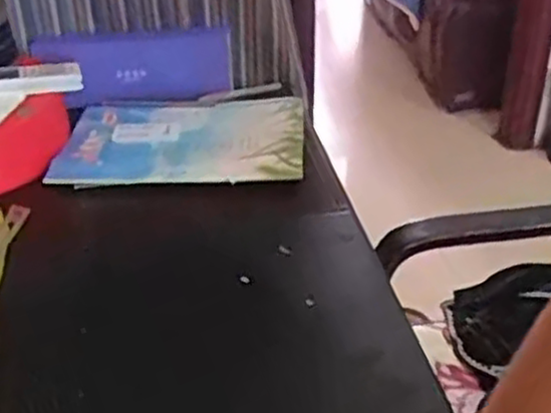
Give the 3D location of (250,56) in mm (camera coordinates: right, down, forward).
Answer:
(-37, -217, 1096)

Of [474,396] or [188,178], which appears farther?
[474,396]

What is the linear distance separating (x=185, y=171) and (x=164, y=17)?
1.002 ft

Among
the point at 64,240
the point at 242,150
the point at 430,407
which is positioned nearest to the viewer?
the point at 430,407

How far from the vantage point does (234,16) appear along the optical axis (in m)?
1.062

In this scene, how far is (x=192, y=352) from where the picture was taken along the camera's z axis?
0.723 metres

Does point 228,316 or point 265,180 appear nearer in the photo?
point 228,316

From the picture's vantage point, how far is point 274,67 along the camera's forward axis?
3.684 feet

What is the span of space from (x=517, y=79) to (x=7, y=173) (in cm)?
190.0

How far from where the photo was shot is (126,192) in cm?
83.8

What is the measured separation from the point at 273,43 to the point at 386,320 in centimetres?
52.0

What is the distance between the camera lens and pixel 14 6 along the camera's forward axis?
1135mm

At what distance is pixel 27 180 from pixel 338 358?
416 mm

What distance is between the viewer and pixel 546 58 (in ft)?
7.662

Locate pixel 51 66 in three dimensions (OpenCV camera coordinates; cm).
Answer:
(-27.6, -17.2, 91.3)

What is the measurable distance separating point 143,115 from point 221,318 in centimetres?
34.1

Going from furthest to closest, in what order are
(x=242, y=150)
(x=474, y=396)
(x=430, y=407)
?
1. (x=474, y=396)
2. (x=242, y=150)
3. (x=430, y=407)

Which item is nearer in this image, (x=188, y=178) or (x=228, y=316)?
(x=228, y=316)

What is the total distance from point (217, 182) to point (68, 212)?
16.7 centimetres

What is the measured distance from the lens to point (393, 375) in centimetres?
72.3

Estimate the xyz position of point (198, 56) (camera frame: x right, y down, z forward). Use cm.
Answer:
(-10.8, -20.8, 104.5)

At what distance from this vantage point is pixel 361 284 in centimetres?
75.4

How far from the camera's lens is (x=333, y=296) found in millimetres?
751
